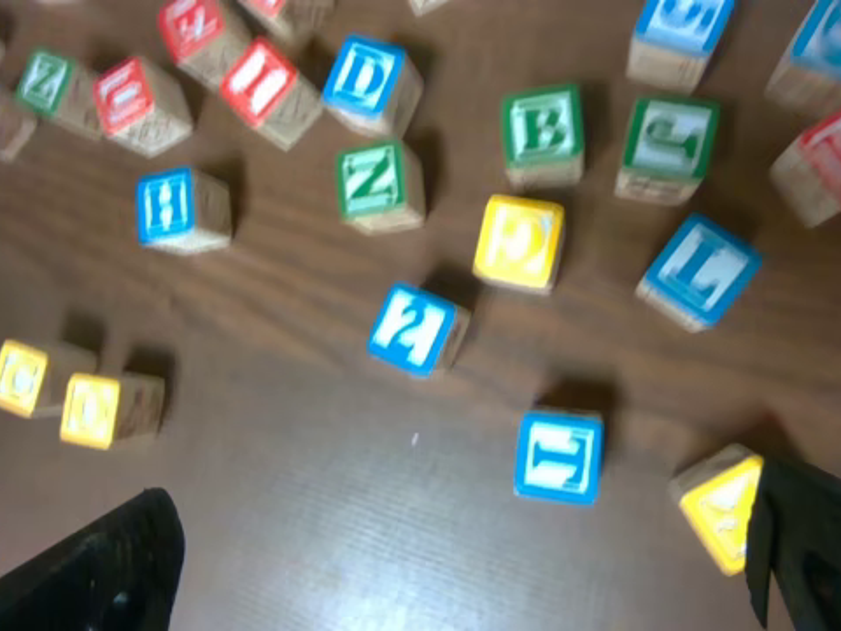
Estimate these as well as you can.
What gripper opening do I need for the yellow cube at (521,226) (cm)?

That'd be about 3.1 cm.

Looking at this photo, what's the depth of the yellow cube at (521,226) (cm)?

I'd estimate 22.1 cm.

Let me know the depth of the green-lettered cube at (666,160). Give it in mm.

It's 211 mm away.

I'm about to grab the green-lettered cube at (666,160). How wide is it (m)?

0.030 m or so.

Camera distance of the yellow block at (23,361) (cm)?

It's about 27.3 cm away.

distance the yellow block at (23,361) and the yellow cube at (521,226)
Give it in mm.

About 247 mm apart.

